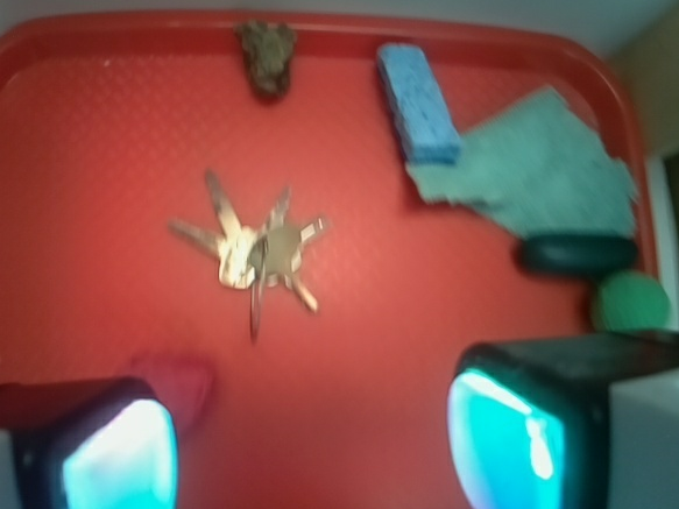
What's the depth to the red tray at column 104, row 111? No need to be exact.
206 millimeters
Range to the rock at column 267, row 54? No need to be exact.
207 millimeters
closest to cam between the spot at pixel column 485, row 126 and the spot at pixel column 193, row 332?
the spot at pixel column 193, row 332
Estimate the true distance between the spot at pixel column 193, row 332 and the rock at column 267, row 54. No need to be exact.
155 millimeters
Distance of the spot at pixel column 304, row 56 from camera < 100 millimeters?
no
distance camera the blue sponge at column 416, row 104
No need to be exact.
209 millimeters
Find the distance between the red tray at column 104, row 111 and the blue sponge at column 416, row 104. No need to be exact.
174 millimeters
